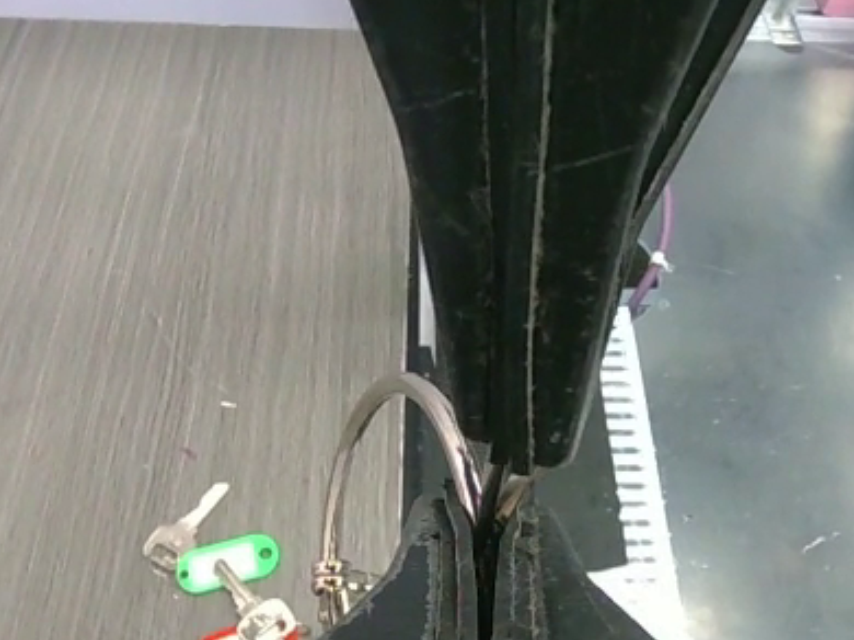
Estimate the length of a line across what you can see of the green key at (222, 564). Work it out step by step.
Actual size ~ 5.0 cm
Edge pixels: (176, 577), (280, 550)
Apparent size = sqrt((280 - 176)**2 + (577 - 550)**2) = 107 px
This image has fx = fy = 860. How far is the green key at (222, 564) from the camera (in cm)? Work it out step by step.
Distance from the camera = focal length * actual size / apparent size = 860 * 5.0 / 107 = 40.2 cm
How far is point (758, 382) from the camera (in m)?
0.500
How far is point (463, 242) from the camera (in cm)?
7.3
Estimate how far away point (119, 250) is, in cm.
52.3
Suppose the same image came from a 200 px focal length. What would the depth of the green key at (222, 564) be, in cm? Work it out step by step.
Distance from the camera = focal length * actual size / apparent size = 200 * 5.0 / 107 = 9.3 cm
